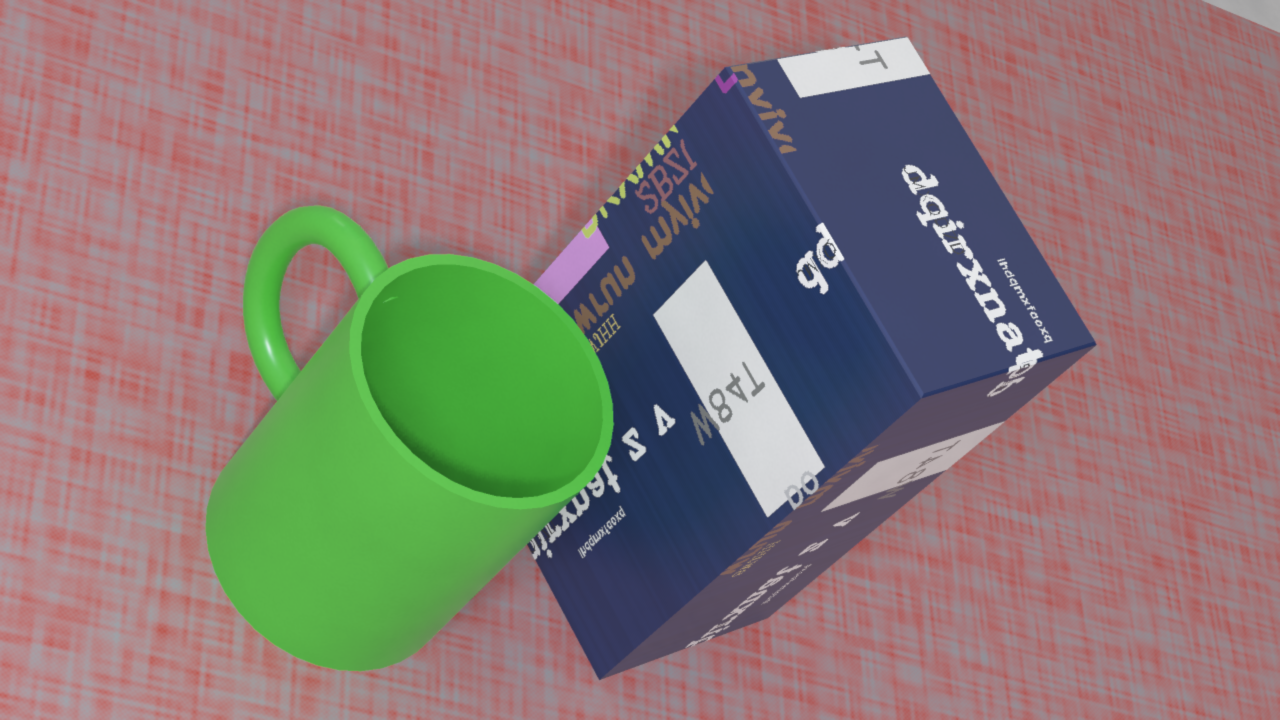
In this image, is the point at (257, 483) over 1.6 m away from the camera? No.
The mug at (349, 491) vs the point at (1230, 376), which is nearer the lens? The nearer to the camera, of the mug at (349, 491) and the point at (1230, 376), is the mug at (349, 491).
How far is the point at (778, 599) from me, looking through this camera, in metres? From the viewpoint of this photo, the point at (778, 599) is 0.750 m away.
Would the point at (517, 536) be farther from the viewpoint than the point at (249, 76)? No.
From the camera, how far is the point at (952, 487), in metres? The camera sees the point at (952, 487) at a depth of 0.838 m.
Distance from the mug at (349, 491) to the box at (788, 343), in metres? A string stretched from the box at (788, 343) to the mug at (349, 491) would measure 0.113 m.
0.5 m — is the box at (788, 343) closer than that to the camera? No.
